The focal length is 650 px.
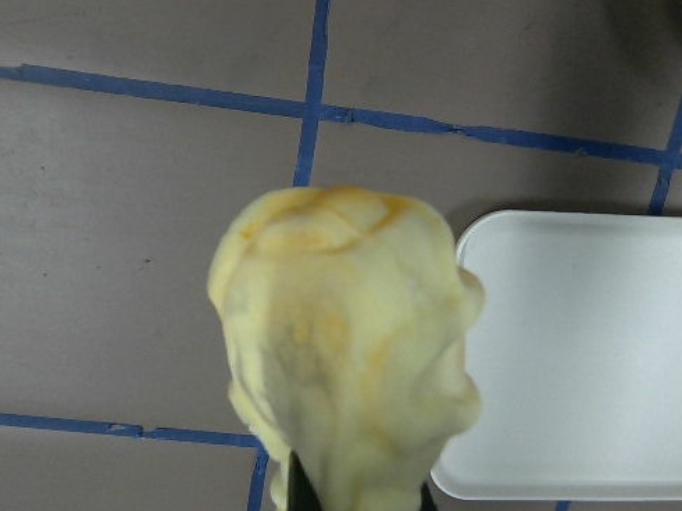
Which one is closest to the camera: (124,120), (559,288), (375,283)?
(375,283)

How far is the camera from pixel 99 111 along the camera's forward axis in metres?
0.385

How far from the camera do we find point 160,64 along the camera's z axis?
0.381m

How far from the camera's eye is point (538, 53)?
0.403 meters

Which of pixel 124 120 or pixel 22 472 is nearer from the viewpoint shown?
pixel 124 120

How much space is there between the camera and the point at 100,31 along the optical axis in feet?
1.220

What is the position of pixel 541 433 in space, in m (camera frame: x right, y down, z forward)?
(0.147, 0.132, 0.485)

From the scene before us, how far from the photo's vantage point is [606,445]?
49.4cm

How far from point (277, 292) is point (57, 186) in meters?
0.310

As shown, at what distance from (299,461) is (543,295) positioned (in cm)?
34.0

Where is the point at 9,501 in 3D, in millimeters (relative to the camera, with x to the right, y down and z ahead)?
(-242, 180, 458)

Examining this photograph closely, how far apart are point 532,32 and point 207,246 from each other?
241 mm

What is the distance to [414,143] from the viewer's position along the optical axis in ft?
1.351

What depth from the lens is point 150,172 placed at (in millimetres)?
399

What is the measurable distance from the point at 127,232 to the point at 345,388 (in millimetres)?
314

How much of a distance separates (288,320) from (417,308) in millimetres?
27

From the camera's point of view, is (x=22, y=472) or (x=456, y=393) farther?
(x=22, y=472)

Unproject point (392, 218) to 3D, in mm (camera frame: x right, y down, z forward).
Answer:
(11, -8, 142)

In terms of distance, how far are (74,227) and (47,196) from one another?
2.5 centimetres

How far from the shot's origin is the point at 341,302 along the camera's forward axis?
0.132 meters

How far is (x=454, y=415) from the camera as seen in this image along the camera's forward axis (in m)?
0.138

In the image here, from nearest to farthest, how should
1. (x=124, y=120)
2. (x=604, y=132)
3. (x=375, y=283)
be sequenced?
(x=375, y=283), (x=124, y=120), (x=604, y=132)

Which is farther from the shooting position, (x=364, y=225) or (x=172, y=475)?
(x=172, y=475)
